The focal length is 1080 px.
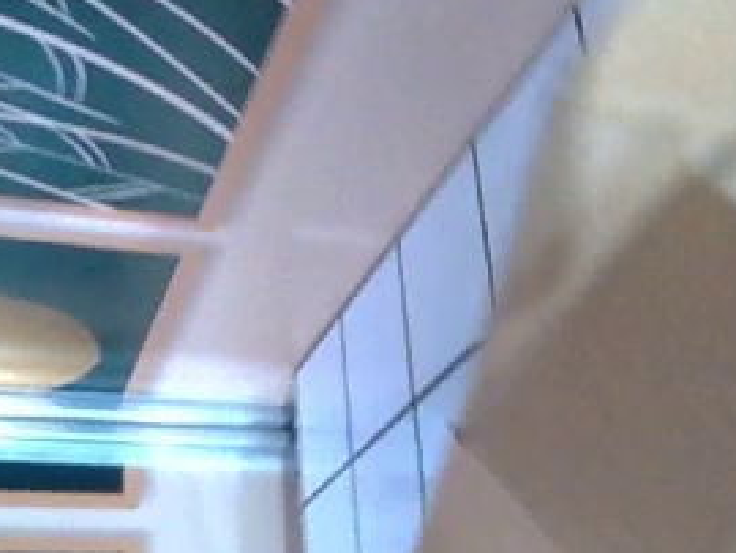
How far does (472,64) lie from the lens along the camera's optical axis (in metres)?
0.48

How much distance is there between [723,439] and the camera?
0.443ft

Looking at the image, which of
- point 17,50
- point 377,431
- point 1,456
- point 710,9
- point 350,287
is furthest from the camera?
point 1,456

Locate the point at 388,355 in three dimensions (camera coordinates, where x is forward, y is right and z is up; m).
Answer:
(0.610, 0.012, -0.045)

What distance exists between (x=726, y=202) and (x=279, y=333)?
0.58m

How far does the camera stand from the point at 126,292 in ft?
2.16

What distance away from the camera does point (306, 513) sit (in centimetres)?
72.6

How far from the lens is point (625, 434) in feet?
0.48

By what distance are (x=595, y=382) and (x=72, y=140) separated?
16.09 inches

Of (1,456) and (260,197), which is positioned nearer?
(260,197)

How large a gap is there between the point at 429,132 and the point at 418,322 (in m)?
0.11

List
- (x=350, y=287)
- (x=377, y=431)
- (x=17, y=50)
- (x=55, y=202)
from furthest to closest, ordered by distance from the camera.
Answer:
(x=350, y=287), (x=377, y=431), (x=55, y=202), (x=17, y=50)

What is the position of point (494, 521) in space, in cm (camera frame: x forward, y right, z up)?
(15.8, 1.9, -3.7)

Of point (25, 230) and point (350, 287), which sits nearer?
point (25, 230)

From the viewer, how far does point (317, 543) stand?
27.59 inches

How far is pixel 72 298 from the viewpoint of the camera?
0.66 m

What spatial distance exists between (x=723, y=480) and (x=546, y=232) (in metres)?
0.05

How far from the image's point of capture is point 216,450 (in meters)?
0.83

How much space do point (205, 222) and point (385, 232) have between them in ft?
0.33

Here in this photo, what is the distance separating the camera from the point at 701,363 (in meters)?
0.14

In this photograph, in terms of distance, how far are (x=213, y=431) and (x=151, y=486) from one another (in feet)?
0.20

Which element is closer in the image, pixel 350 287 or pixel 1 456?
pixel 350 287

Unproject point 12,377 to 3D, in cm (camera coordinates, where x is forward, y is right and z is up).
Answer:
(75.9, -24.7, -7.1)
